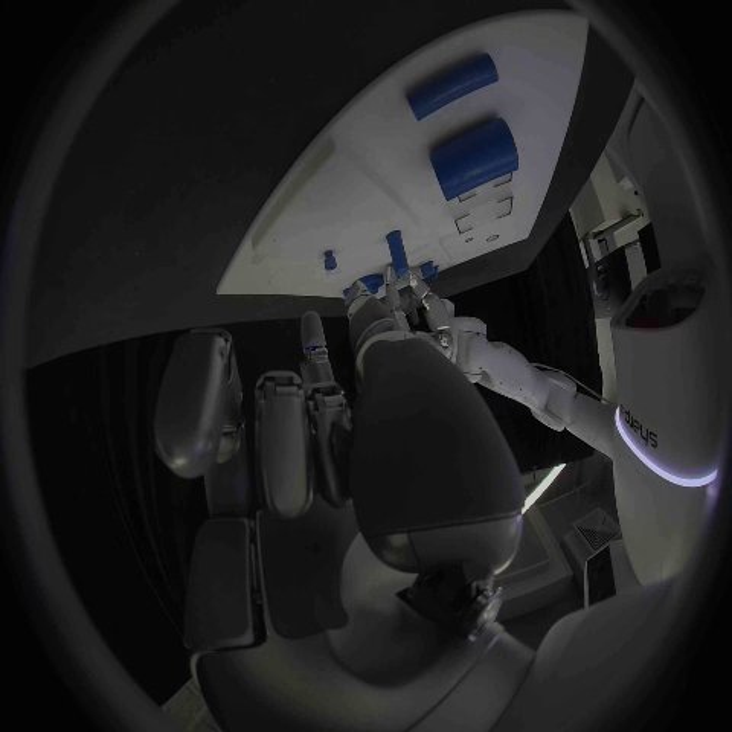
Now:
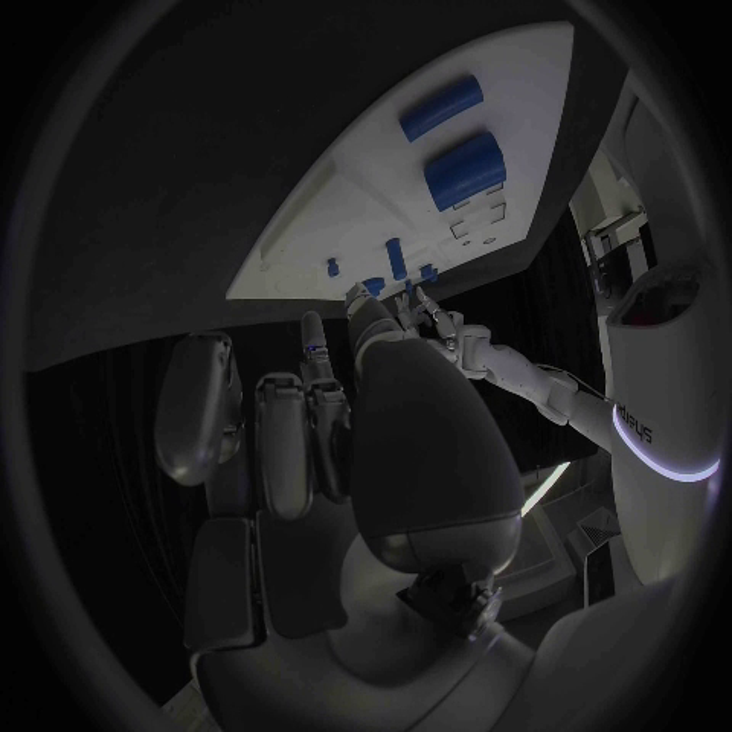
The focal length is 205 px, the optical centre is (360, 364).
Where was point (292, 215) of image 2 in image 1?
[285, 201]
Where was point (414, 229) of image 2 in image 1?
[416, 221]
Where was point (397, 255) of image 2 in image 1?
[398, 249]
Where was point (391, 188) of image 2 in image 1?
[394, 175]
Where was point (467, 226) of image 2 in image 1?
[472, 220]
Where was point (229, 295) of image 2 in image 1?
[220, 289]
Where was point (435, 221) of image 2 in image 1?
[439, 214]
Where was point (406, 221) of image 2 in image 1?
[409, 212]
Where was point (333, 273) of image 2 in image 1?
[329, 267]
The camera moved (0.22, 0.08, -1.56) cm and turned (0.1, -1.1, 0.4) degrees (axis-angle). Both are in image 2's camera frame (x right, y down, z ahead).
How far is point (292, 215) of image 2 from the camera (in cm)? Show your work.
Same point in image 1: (285, 201)
Lens distortion: too large to triangulate
Depth ≈ 14.1 cm
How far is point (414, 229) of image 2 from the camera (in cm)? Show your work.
Same point in image 1: (416, 221)
Lens distortion: too large to triangulate
Depth ≈ 21.3 cm
